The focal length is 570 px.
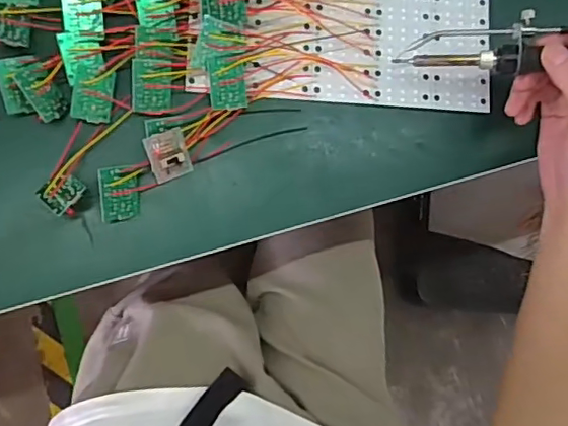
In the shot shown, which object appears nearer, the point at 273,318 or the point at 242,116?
the point at 242,116

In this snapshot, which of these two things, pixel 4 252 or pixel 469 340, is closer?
pixel 4 252

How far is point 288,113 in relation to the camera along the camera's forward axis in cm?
41.5

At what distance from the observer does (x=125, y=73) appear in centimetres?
39.2

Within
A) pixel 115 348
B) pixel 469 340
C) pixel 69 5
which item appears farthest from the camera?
pixel 469 340

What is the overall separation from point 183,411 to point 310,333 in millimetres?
133

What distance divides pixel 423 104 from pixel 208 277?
29.0 cm

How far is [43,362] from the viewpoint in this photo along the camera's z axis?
3.497ft

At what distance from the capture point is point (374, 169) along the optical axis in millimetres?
422

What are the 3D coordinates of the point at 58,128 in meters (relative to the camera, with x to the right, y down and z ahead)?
(-0.156, -0.058, 0.394)

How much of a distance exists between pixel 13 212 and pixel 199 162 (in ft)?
0.430

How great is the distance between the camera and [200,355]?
519mm

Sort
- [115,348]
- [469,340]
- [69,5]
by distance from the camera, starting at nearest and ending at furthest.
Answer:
[69,5]
[115,348]
[469,340]

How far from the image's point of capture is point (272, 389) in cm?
50.3

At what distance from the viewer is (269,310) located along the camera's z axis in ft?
1.852

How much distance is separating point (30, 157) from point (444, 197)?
0.764 m

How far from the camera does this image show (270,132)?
41.1 cm

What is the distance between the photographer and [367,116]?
0.421m

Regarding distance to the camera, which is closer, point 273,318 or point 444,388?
point 273,318

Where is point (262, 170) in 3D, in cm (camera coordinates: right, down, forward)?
(-1.6, -3.0, 40.7)

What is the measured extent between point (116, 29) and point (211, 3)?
0.228 ft

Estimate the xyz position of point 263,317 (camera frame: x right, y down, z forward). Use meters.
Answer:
(-0.021, 0.105, 0.570)

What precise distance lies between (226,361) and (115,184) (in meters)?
0.214
